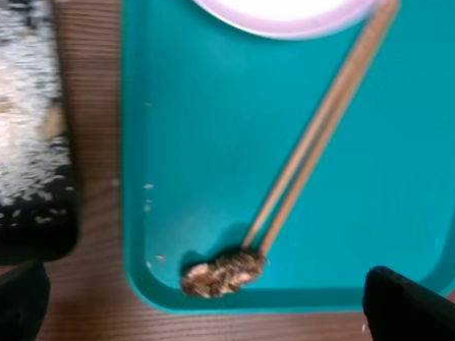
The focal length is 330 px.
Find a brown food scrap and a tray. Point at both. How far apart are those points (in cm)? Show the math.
Brown food scrap: pixel (51, 128), depth: about 23.7 cm
Tray: pixel (225, 88), depth: about 24.4 cm
Difference across the image: about 12.9 cm
Depth difference = 24.4 - 23.7 = 0.7 cm
Total distance = sqrt(difference across the image^2 + depth difference^2) = sqrt(12.9^2 + 0.7^2) = 12.9 cm
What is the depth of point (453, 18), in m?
0.25
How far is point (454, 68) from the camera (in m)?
0.26
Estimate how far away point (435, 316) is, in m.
0.07
